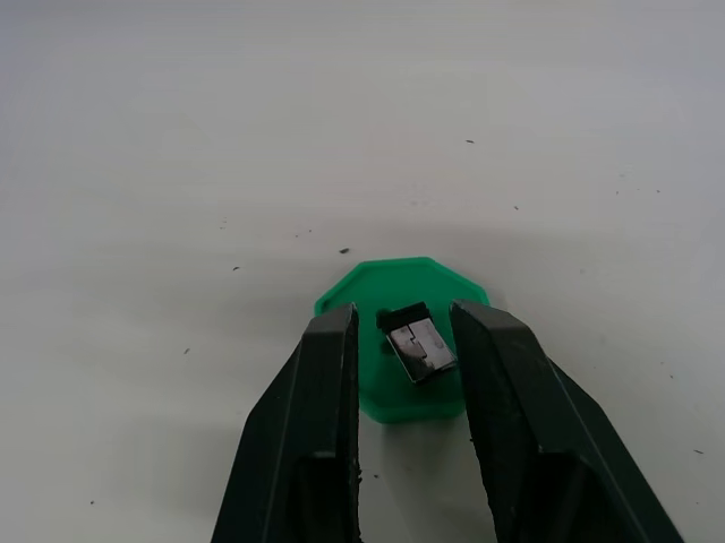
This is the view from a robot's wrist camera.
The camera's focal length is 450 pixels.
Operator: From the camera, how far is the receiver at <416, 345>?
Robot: 10.7cm
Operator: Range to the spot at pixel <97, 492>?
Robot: 9.4cm
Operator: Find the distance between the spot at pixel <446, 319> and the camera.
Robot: 11.4cm
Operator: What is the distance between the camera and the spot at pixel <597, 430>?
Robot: 6.3cm
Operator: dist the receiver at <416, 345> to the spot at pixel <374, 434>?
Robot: 2.3cm
